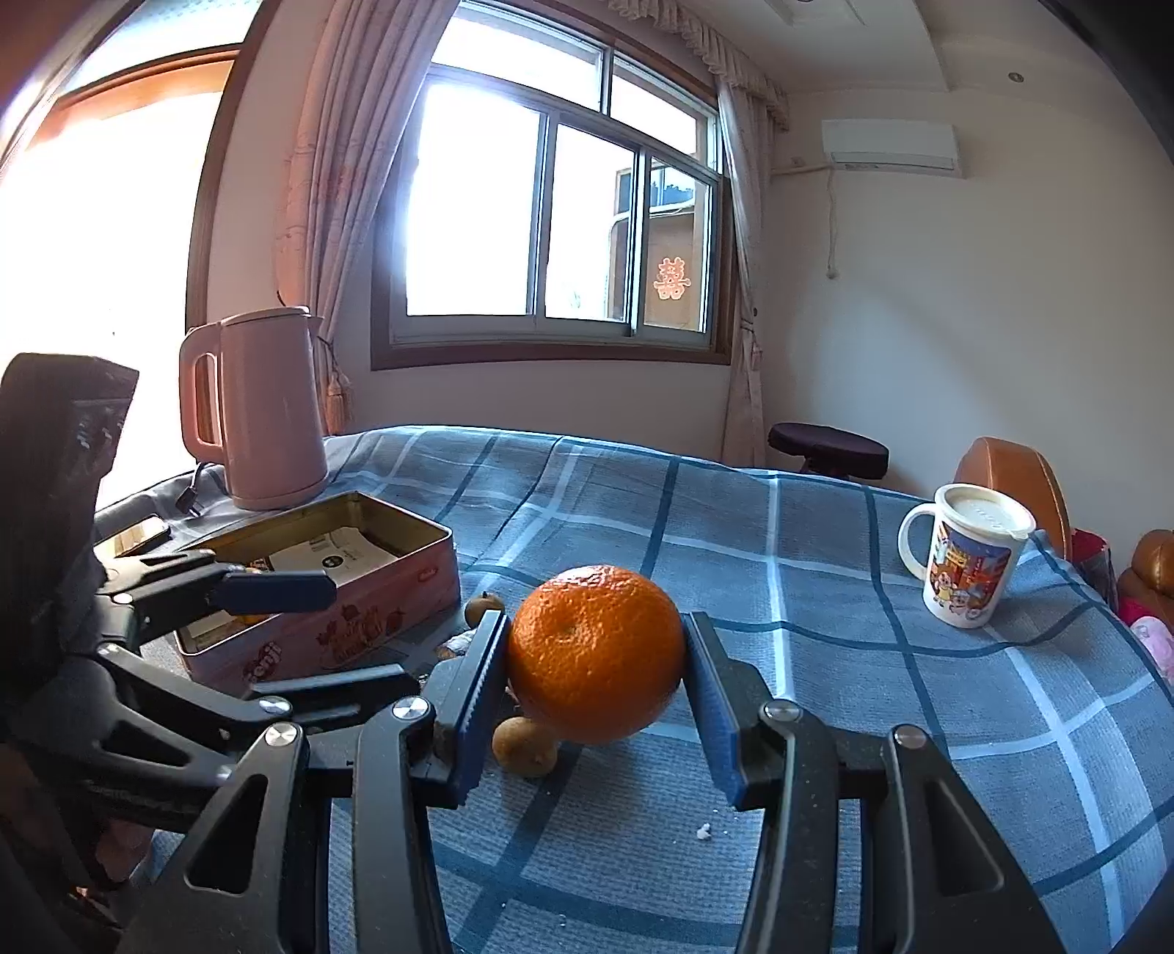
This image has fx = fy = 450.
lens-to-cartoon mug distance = 24.9 centimetres
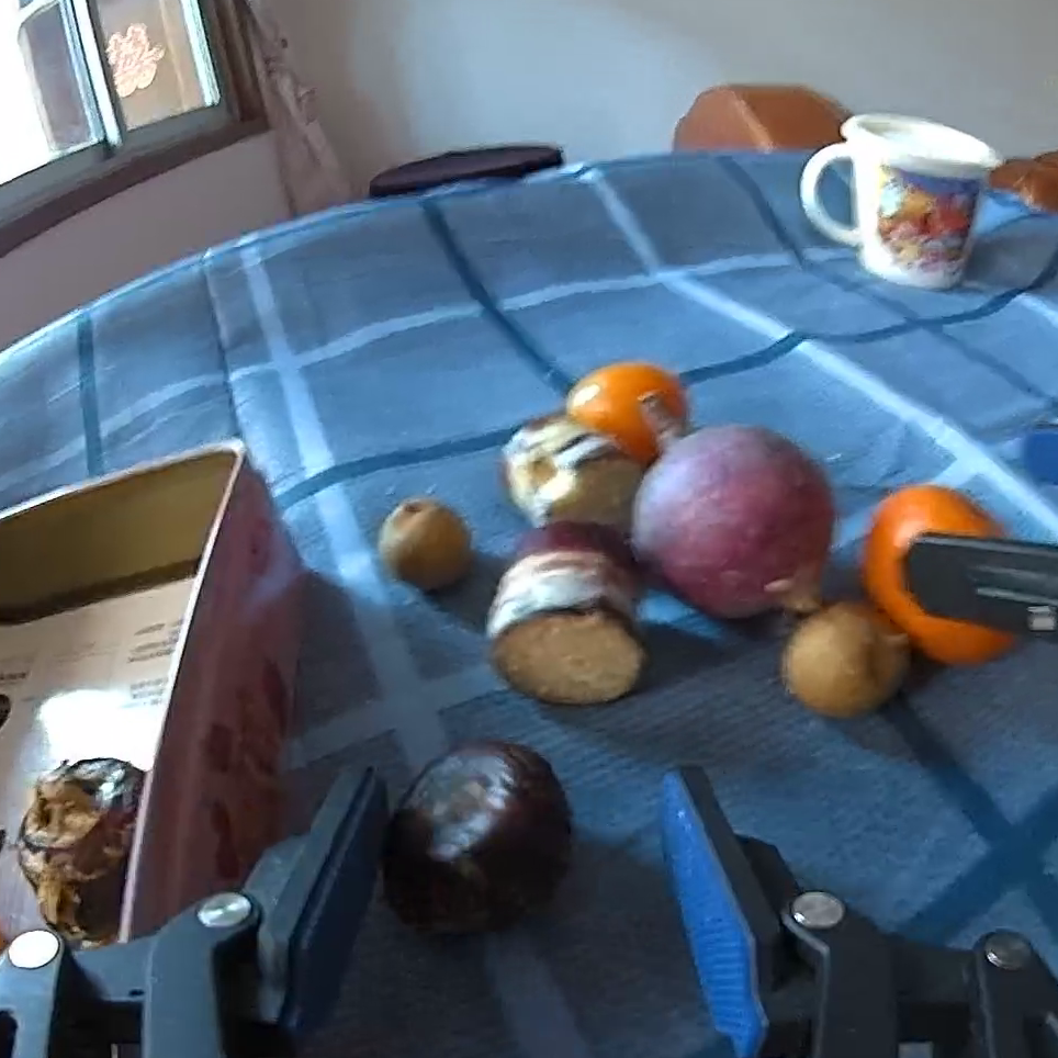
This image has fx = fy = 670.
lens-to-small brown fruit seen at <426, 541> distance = 17.7 centimetres
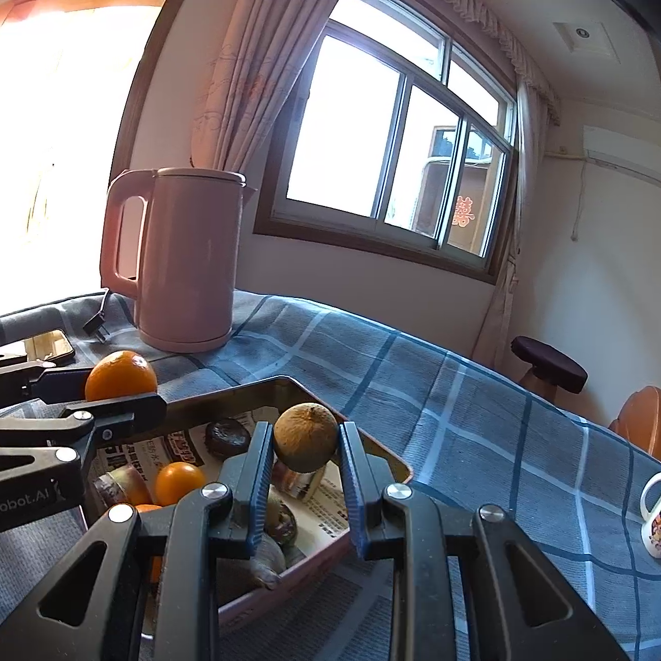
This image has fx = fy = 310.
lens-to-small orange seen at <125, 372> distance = 13.1 centimetres
